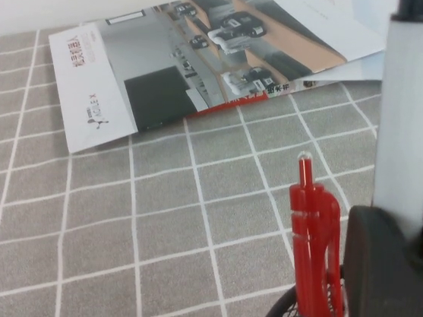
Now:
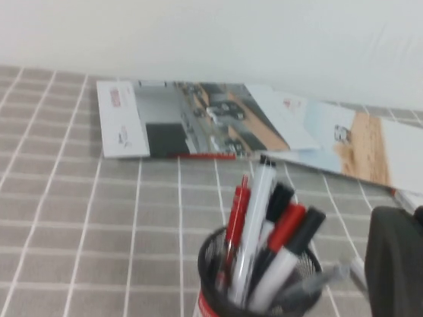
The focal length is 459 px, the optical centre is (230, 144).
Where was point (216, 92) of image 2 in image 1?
[217, 4]
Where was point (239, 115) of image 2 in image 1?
[257, 29]
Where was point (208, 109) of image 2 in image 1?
[210, 33]
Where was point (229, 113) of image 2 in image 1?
[242, 31]
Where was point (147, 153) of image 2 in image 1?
[134, 131]
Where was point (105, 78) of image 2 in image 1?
[63, 28]
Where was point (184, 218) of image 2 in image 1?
[212, 224]
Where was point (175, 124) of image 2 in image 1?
[166, 70]
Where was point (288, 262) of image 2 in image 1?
out of view
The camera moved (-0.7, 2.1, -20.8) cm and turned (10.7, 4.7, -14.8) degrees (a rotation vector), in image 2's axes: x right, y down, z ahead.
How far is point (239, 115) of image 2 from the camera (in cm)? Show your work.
Same point in image 1: (257, 29)
Lens distortion: small
With the camera's turn undone = (257, 29) rotated by (-10.7, -4.7, 14.8) degrees = (236, 122)
Disparity in y = 122 − 115 = 7 px, too small to triangulate
Depth by eye ≈ 67.9 cm
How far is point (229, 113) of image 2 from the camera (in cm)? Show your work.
Same point in image 1: (242, 31)
Lens distortion: small
With the camera's turn undone = (242, 31) rotated by (-10.7, -4.7, 14.8) degrees = (222, 120)
Disparity in x = 222 − 229 = -7 px, too small to triangulate
Depth by eye ≈ 67.9 cm
